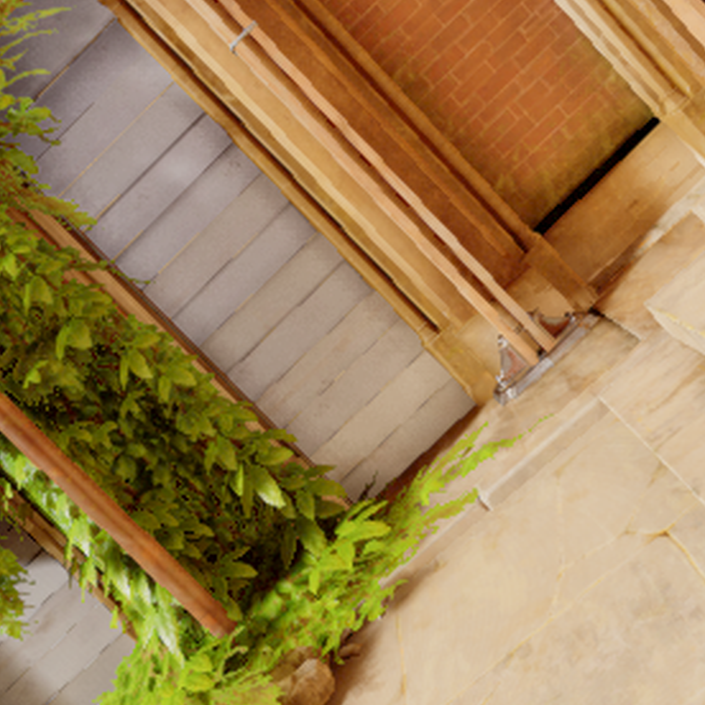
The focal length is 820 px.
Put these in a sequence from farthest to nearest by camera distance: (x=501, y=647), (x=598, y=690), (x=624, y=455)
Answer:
(x=624, y=455)
(x=501, y=647)
(x=598, y=690)

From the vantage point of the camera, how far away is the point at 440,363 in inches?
224

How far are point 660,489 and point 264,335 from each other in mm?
2931

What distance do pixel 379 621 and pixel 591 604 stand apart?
153 centimetres

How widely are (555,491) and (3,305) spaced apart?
3457 millimetres

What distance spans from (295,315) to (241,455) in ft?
3.46

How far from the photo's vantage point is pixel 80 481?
15.8ft

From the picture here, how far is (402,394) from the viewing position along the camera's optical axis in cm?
580

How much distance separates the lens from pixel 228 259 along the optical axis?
555 centimetres

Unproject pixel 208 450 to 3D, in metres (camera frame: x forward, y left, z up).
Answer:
(5.30, 0.94, -0.62)

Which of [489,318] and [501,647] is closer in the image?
[501,647]

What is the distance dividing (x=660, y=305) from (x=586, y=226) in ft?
5.99

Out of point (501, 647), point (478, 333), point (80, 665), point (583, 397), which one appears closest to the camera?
point (501, 647)

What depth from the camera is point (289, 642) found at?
4.74 metres

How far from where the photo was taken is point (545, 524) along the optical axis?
4.03m

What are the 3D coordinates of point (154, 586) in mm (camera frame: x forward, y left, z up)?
(5274, 1276, -1481)

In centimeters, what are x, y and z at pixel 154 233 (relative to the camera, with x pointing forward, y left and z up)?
(549, 136, 82)

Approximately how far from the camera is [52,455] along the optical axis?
4761mm

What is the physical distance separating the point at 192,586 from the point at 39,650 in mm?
1815

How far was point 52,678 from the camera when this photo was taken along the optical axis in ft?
19.8

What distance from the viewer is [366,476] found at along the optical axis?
5887mm

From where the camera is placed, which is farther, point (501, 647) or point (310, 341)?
point (310, 341)

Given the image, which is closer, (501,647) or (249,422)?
(501,647)
